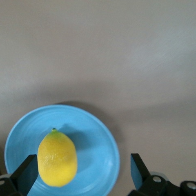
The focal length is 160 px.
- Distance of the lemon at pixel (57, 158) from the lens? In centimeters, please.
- About 22.3 cm.
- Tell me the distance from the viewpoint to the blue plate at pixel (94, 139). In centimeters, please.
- Its depth is about 27.7 cm.
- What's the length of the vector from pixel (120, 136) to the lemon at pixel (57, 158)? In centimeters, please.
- Around 11.5 cm, point to point.
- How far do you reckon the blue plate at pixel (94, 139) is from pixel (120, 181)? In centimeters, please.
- About 9.8 cm.
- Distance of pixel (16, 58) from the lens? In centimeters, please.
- About 27.3 cm from the camera.
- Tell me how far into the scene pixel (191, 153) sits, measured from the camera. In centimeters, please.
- It's roughly 27.9 cm from the lens.
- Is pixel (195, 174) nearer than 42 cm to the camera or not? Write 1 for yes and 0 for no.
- 1
